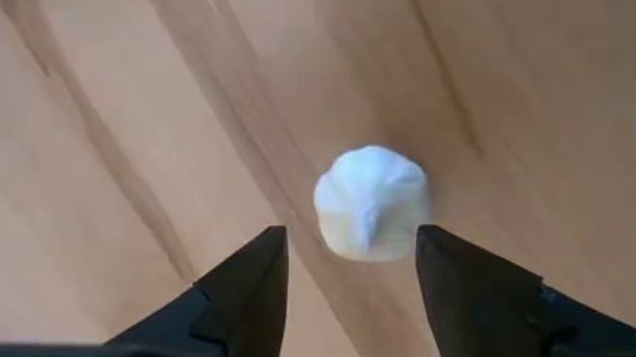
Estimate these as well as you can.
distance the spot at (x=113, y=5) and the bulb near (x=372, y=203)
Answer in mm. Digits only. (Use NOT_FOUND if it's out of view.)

103

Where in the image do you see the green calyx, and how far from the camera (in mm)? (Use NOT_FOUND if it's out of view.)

NOT_FOUND

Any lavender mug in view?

No

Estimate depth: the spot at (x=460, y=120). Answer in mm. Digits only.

145

